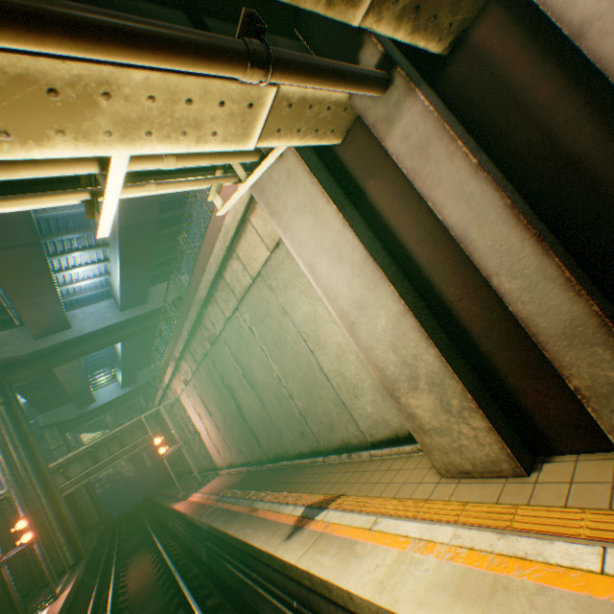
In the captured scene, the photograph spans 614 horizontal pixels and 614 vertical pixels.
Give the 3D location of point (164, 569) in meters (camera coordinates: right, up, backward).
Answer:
(-5.39, -9.93, -11.62)

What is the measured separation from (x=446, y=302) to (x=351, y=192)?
1.95m

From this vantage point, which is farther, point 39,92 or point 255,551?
point 255,551

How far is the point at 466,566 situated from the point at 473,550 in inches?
7.3

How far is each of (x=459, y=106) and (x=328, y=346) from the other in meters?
4.66

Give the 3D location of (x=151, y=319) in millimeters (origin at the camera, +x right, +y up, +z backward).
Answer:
(-13552, -1126, -26688)

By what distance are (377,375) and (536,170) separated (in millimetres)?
3107

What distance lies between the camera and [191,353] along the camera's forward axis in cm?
1342

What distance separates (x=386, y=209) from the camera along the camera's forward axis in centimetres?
397

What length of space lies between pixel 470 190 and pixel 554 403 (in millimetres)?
2491

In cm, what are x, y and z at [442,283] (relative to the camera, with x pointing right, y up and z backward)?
(167, 29, -378)

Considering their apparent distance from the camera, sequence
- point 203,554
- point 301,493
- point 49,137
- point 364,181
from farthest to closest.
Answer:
point 203,554 > point 301,493 > point 364,181 > point 49,137

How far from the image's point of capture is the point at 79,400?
3819cm

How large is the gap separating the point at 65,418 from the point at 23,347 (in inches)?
1028

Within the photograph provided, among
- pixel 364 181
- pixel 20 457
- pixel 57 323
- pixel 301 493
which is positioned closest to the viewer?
pixel 364 181

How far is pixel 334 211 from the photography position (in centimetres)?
411

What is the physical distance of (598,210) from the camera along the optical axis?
259 cm

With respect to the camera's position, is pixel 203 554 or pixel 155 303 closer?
pixel 203 554

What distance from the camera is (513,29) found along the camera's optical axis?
257 centimetres

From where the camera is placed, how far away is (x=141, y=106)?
2.20 m

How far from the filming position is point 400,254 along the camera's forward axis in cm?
405

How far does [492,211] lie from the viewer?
2.81 metres

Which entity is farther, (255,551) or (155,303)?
(155,303)
